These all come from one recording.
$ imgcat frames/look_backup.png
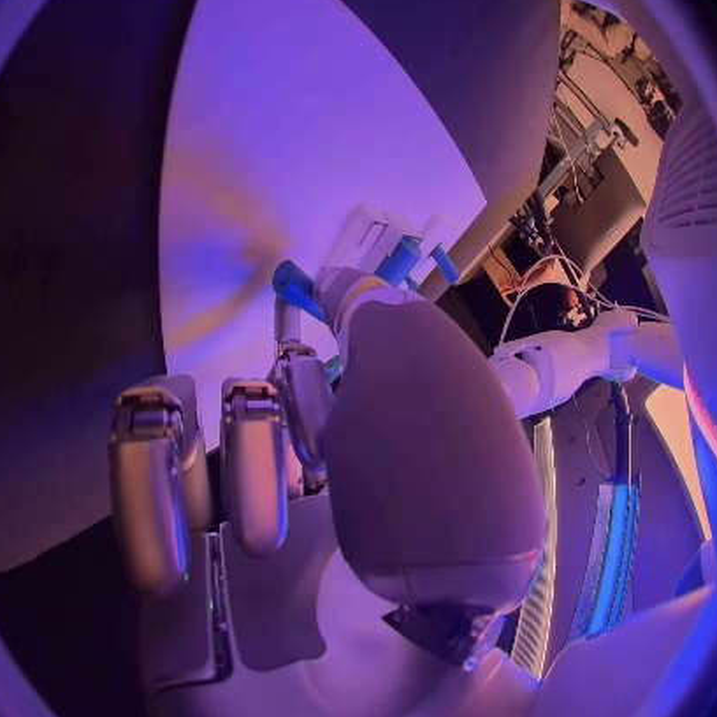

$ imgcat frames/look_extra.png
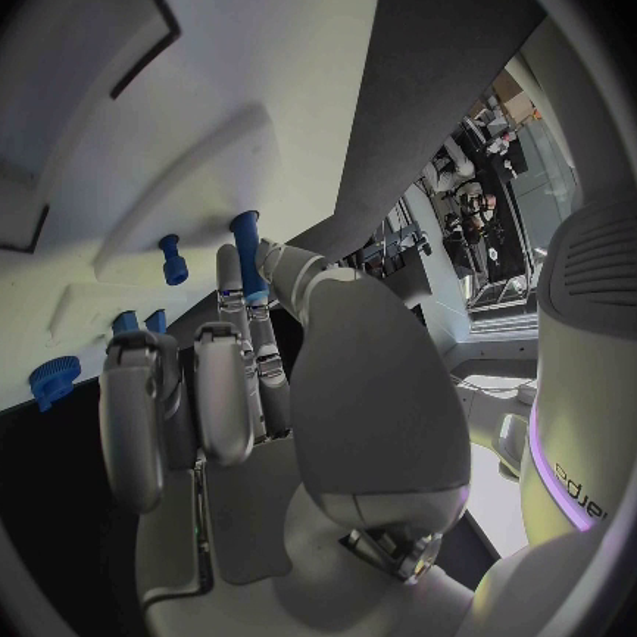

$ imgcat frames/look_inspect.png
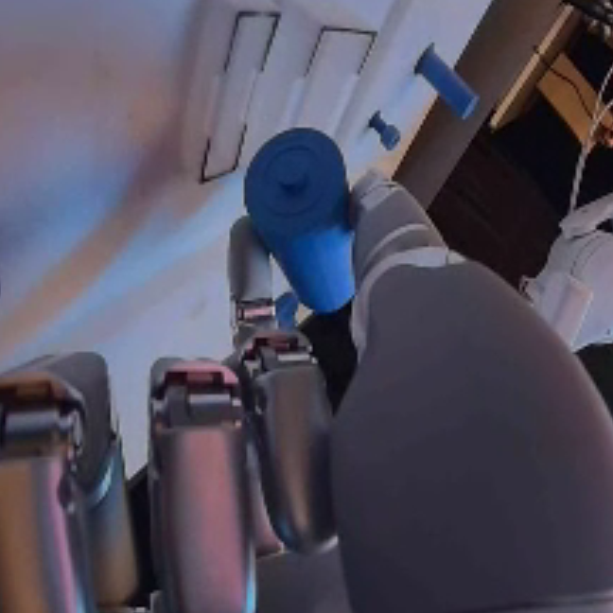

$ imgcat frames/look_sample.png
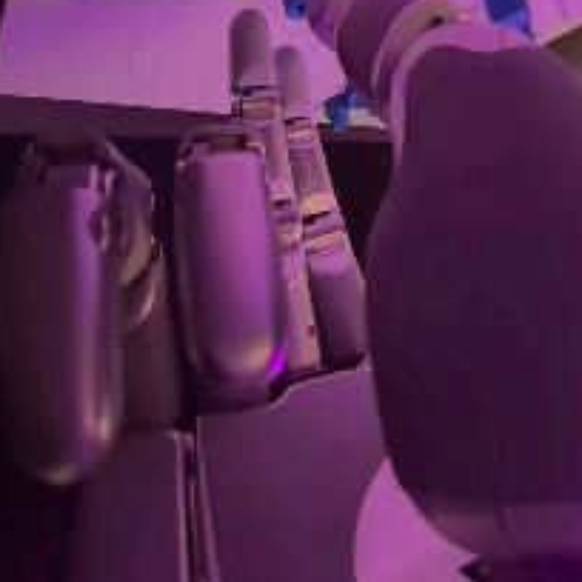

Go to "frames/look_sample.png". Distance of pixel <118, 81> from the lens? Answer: 178 mm
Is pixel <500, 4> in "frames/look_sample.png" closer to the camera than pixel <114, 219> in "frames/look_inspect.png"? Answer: Yes
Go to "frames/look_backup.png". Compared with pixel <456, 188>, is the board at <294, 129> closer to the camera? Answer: Yes
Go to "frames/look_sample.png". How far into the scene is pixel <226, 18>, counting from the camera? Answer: 154 mm
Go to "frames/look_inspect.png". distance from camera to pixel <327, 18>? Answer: 123 mm
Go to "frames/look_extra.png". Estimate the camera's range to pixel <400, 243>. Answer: 1410 mm
